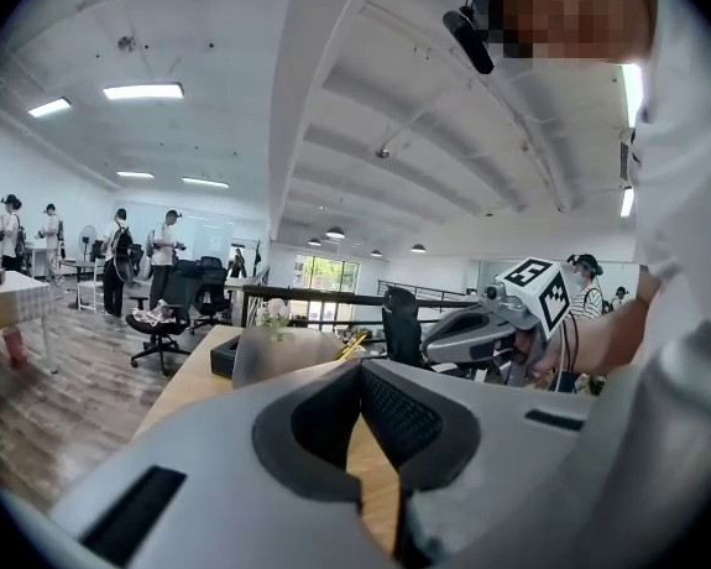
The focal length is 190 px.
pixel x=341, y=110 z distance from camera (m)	2.2
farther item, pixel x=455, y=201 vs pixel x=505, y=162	pixel x=455, y=201
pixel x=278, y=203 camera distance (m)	2.7
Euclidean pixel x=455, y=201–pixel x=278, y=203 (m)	4.5
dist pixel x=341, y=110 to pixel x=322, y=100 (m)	0.4
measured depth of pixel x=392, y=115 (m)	2.0
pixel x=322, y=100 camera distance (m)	2.0
